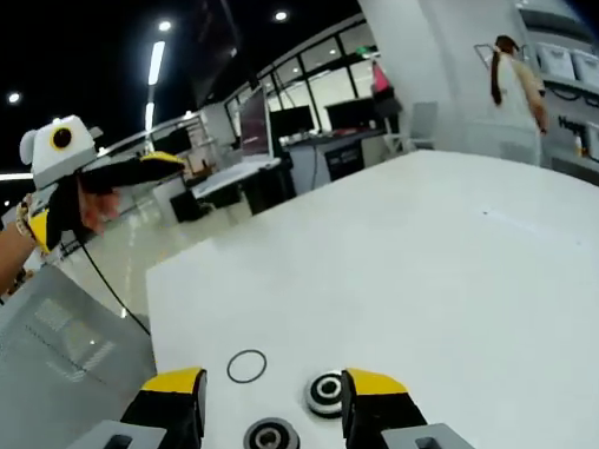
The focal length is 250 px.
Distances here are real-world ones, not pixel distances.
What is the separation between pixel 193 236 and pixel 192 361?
2.875m

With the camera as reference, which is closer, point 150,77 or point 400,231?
point 400,231

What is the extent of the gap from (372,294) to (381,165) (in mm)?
685

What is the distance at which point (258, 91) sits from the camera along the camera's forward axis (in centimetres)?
67.5

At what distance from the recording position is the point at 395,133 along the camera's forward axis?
2.314 meters

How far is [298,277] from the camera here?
0.353 m

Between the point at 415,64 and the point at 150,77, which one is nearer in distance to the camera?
the point at 415,64

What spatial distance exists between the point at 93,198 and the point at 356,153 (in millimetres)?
2311

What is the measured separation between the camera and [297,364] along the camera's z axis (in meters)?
0.213

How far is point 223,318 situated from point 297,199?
0.454m

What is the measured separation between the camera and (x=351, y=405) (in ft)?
0.234

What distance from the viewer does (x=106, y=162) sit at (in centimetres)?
19.2

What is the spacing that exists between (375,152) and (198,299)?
2346 mm

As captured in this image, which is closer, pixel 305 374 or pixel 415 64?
pixel 305 374

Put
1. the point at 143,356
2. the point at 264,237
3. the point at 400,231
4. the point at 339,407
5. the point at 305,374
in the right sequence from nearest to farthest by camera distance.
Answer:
1. the point at 339,407
2. the point at 305,374
3. the point at 143,356
4. the point at 400,231
5. the point at 264,237

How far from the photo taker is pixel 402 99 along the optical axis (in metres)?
2.055

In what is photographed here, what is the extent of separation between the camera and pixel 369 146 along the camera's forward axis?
2.303 meters

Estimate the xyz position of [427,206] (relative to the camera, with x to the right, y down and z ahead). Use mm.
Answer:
(267, -42, 472)

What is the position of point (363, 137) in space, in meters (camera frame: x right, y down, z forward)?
(0.626, -0.842, 2.249)

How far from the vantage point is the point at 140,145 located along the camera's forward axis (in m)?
4.592

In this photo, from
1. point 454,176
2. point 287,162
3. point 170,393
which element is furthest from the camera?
point 287,162

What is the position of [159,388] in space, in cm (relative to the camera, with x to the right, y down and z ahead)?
(-5.4, 6.4, 7.1)

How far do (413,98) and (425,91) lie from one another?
165 millimetres
